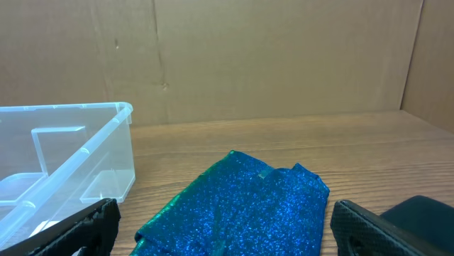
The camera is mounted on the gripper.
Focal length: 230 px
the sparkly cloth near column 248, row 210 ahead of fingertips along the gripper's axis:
0.148 meters
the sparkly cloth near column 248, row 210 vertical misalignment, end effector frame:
down by 0.145 meters
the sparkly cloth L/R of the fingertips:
right
